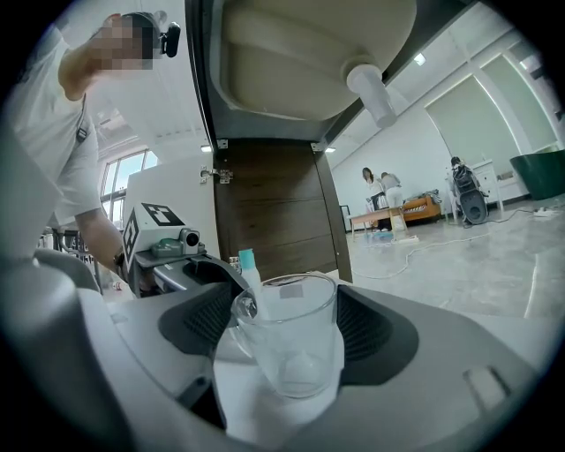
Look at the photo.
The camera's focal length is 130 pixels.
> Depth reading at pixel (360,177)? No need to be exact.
around 13 feet
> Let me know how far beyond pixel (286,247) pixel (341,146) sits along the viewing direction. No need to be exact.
around 11 feet
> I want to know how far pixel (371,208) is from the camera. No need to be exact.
around 7 feet
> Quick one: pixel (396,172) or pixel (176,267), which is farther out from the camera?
pixel (396,172)
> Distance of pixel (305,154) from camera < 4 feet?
yes
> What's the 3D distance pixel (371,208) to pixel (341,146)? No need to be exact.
around 9 feet
